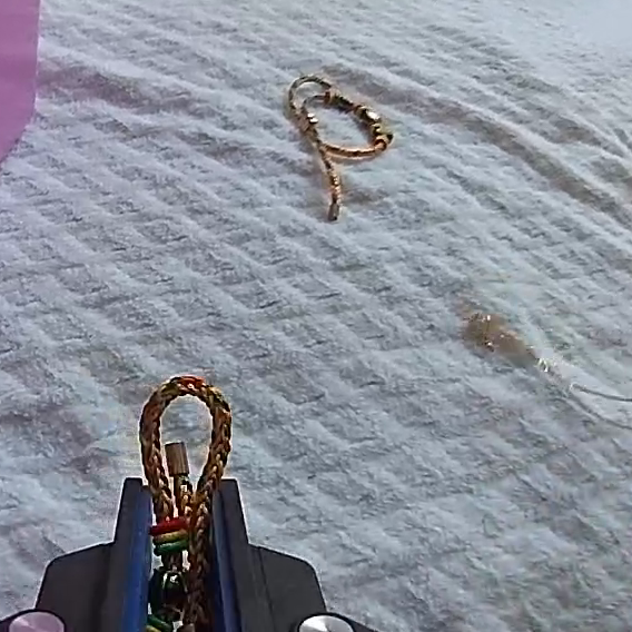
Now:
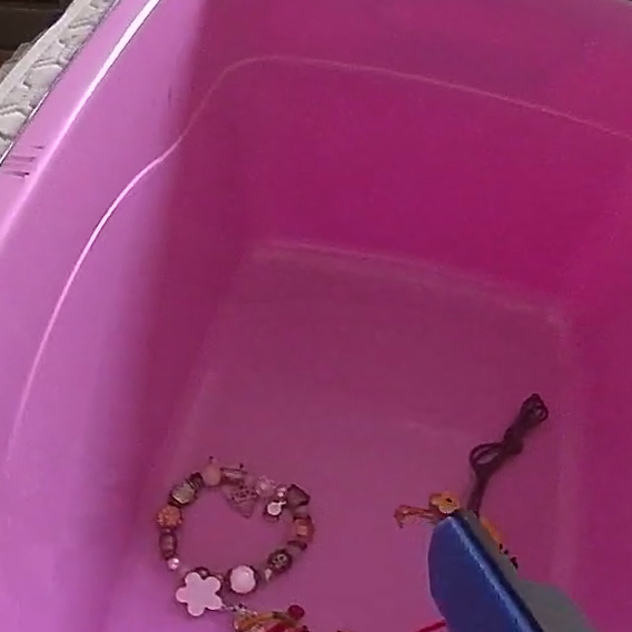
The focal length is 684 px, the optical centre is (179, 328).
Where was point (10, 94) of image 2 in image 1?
out of view
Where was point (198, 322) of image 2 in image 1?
out of view
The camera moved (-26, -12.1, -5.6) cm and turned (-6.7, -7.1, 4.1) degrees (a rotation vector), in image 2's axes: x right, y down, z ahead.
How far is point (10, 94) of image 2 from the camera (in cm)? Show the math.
In image 1: out of view, so can't triangulate
Depth by eye ≈ 49.7 cm
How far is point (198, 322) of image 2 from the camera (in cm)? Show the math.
In image 1: out of view, so can't triangulate
Depth by eye ≈ 32.9 cm
